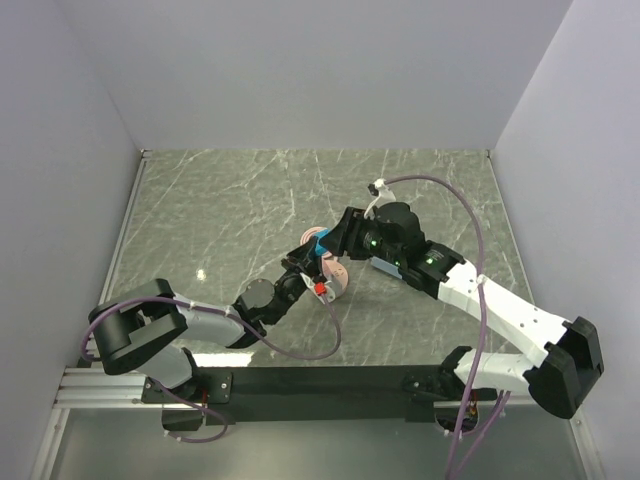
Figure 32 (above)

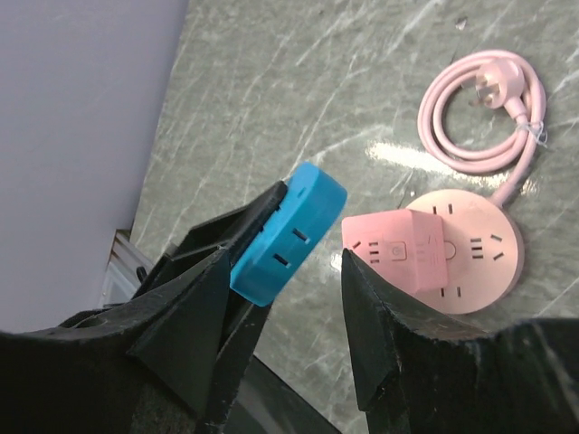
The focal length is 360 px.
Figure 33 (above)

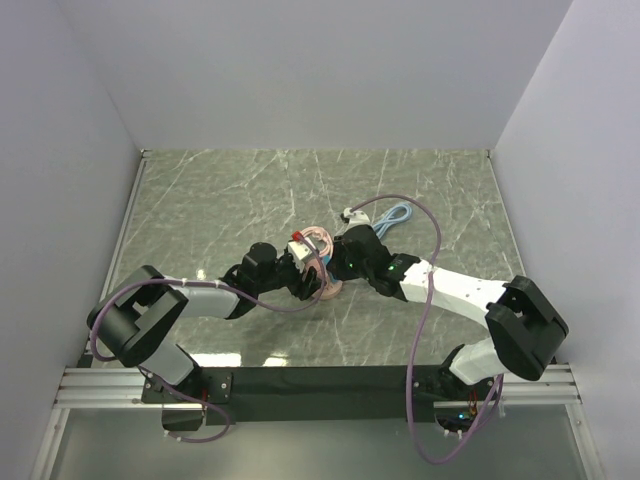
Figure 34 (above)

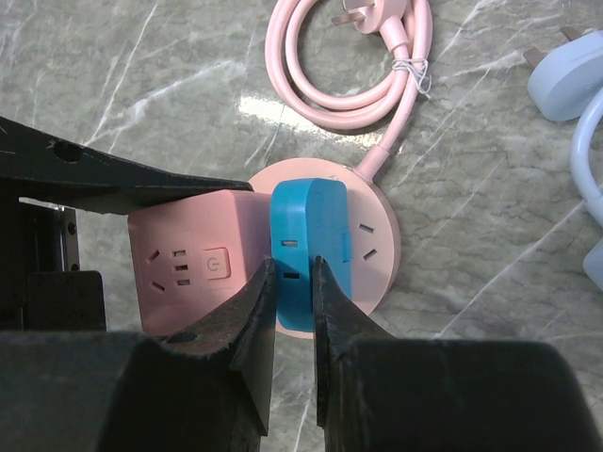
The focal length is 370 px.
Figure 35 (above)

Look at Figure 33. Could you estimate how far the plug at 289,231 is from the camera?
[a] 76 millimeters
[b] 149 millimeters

[b] 149 millimeters

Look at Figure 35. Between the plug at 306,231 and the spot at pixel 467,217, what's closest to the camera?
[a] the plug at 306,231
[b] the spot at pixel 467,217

[a] the plug at 306,231

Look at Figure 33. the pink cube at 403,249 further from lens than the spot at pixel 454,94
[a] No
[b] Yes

[a] No

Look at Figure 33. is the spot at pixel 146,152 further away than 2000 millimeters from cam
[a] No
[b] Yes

[a] No

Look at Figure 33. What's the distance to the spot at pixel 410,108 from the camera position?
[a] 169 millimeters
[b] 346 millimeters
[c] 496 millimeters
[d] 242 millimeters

[b] 346 millimeters

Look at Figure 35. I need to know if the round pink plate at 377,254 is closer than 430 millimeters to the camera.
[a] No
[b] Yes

[b] Yes

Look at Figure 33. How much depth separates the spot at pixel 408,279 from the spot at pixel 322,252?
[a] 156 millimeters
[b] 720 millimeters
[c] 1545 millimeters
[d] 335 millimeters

[a] 156 millimeters

